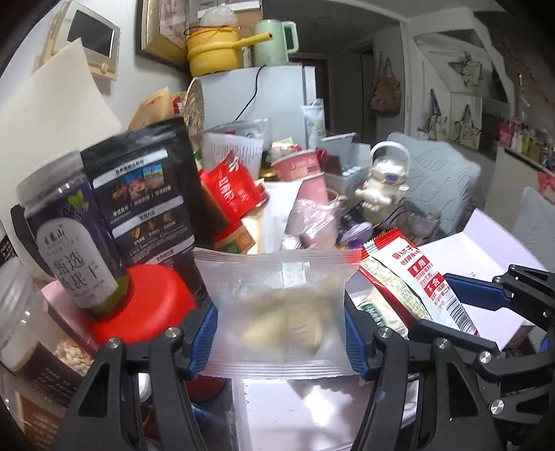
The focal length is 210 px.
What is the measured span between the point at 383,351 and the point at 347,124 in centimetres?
356.6

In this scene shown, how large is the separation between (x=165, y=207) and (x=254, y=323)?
170mm

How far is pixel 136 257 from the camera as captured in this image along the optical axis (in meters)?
0.19

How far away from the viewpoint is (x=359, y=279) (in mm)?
117

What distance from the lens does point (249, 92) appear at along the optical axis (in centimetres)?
71.6

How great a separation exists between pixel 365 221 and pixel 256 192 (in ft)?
0.96

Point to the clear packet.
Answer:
(278, 312)

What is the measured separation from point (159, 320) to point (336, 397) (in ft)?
0.67

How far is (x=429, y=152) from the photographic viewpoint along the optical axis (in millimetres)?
547

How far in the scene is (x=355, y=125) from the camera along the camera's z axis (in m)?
2.78

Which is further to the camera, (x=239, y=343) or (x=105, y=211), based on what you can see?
(x=105, y=211)

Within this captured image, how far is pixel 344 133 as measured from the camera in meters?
3.07

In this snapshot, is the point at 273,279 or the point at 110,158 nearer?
the point at 273,279

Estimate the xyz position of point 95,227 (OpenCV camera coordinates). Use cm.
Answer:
(-12.0, -0.5, 10.3)

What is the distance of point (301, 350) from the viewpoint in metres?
0.09

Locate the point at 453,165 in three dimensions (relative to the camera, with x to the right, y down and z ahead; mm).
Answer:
(519, -203, 438)

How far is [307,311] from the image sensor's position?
9.4cm

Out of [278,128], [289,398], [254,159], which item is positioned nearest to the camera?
[289,398]
